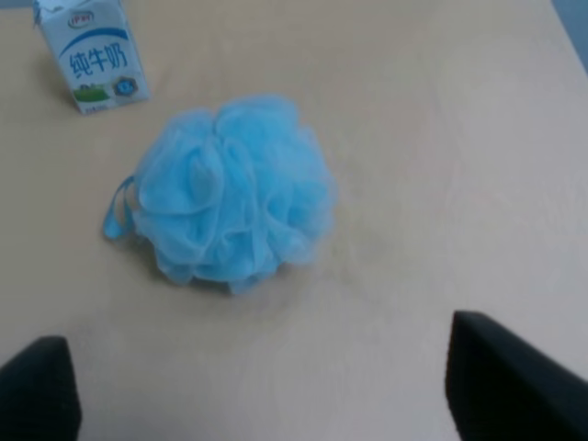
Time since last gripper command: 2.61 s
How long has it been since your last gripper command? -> It has been 2.61 s since my last gripper command.
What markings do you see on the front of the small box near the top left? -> It has large blue Chinese characters printed on a white area.
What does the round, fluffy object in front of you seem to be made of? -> It seems to be made of soft plastic mesh netting.
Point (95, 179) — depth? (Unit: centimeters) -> 46.7 cm
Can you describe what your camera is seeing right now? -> A ruffled light blue bath pouf and a small blue and white carton sit on a pale tan surface, with two dark, blurry gripper fingers at the bottom corners.
